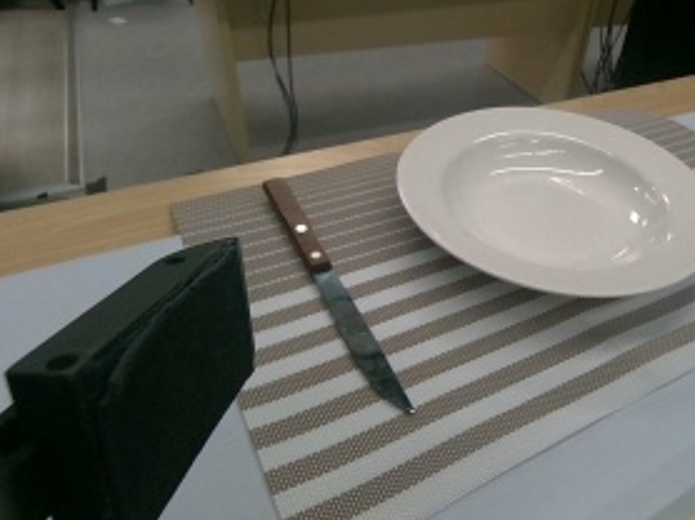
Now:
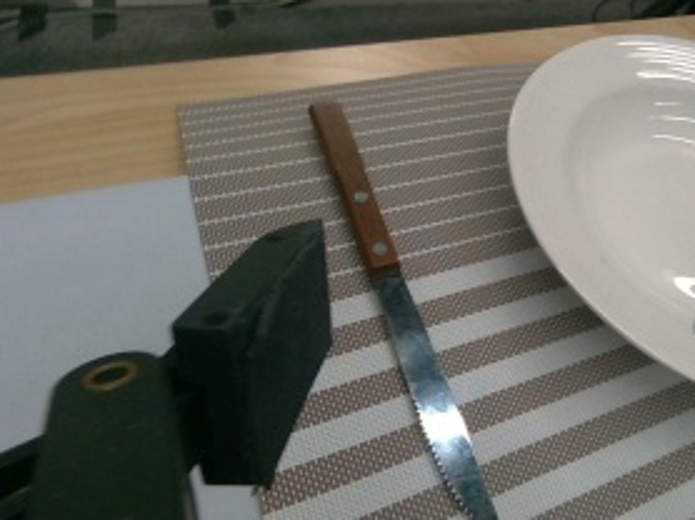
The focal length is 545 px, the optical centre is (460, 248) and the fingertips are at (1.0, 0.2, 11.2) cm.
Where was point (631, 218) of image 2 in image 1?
[499, 219]
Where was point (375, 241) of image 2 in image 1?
[312, 252]
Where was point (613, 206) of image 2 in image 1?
[486, 213]
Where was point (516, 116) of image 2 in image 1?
[401, 167]
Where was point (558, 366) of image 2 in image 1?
[453, 310]
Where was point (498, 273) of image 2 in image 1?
[408, 263]
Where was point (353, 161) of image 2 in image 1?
[296, 210]
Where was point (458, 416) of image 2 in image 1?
[377, 346]
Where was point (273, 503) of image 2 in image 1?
[249, 404]
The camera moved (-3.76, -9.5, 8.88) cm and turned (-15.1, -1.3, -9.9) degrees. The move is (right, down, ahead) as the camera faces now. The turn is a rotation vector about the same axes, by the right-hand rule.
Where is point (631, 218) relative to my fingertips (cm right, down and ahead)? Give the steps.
Same point in image 1: (499, 219)
Lens distortion: small
With the camera's turn undone = (499, 219) rotated by (15.1, 1.3, 9.9) degrees = (531, 79)
Disparity in y = 79 - 218 = -139 px
Pixels from centre = 79 - 248 = -169 px
Depth = (focal length * move down - pixels from centre * move ahead) / disparity = (545 * (-9.5) - (-169) * 8.88) / (-139) = (-5177.5 - (-1500.72)) / (-139) = -3676.78 / (-139) = 26.5 cm
Right of the camera = (x - centre x) * depth / focal length = (631 - 460) * 26.5 / 545 = 8.3 cm
Down from the camera = (y - centre y) * depth / focal length = (218 - 248) * 26.5 / 545 = -1.5 cm
Offset = (right, down, depth) - fingertips = (8.3, -1.5, 26.5) - (1.0, 0.2, 11.2) = (7.3, -1.7, 15.3) cm
Between the fingers? no
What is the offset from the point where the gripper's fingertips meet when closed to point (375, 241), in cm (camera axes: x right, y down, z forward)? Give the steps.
Same point in image 1: (312, 252)
Lens distortion: small
With the camera's turn undone = (312, 252) rotated by (15.1, 1.3, 9.9) degrees = (334, 81)
Disparity in y = 81 - 241 = -160 px
Pixels from centre = 81 - 248 = -167 px
Depth = (focal length * move down - pixels from centre * move ahead) / disparity = (545 * (-9.5) - (-167) * 8.88) / (-160) = (-5177.5 - (-1482.96)) / (-160) = -3694.54 / (-160) = 23.1 cm
Right of the camera = (x - centre x) * depth / focal length = (375 - 460) * 23.1 / 545 = -3.6 cm
Down from the camera = (y - centre y) * depth / focal length = (241 - 248) * 23.1 / 545 = -0.3 cm
Offset = (right, down, depth) - fingertips = (-3.6, -0.3, 23.1) - (1.0, 0.2, 11.2) = (-4.6, -0.5, 11.9) cm
Between the fingers? no
